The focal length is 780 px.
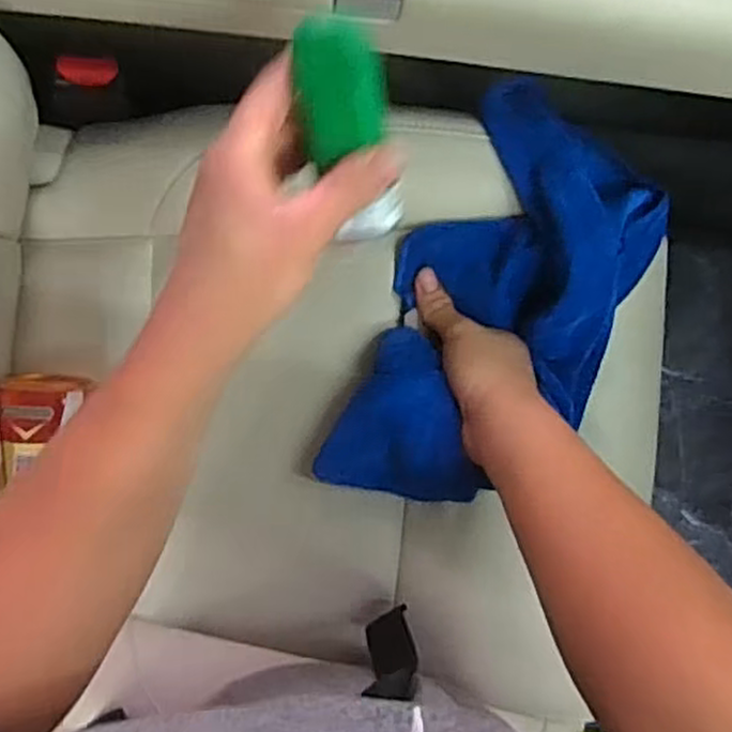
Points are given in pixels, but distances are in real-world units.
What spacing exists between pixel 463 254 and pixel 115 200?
263mm

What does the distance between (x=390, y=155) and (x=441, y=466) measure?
23.6 cm

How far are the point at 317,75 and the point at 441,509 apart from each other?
1.114ft

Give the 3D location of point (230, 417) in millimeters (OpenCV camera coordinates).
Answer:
(-100, 38, 574)

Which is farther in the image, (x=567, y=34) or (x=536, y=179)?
(x=536, y=179)

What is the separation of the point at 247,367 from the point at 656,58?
0.33 metres

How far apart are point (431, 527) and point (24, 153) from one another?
0.39m

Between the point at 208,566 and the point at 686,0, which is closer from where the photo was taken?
the point at 686,0

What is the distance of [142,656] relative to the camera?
0.61 metres

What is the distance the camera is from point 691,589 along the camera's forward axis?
34.9cm

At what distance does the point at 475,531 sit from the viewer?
0.57m

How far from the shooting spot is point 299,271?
1.185 feet

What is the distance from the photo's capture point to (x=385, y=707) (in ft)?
1.23

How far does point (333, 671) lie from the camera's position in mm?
510

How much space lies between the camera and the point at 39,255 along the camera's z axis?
587mm

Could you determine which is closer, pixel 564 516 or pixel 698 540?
pixel 564 516

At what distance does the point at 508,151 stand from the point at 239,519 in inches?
13.13

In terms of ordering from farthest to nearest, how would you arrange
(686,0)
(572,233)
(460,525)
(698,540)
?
(698,540), (460,525), (572,233), (686,0)

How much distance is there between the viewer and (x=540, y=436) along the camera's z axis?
44.8 centimetres

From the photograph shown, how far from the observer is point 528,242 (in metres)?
0.54

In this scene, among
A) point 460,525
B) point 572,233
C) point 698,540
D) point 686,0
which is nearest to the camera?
point 686,0

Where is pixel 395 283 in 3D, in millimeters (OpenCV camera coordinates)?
(21, -60, 561)

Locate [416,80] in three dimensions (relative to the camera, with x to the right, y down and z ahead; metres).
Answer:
(0.037, -0.205, 0.560)
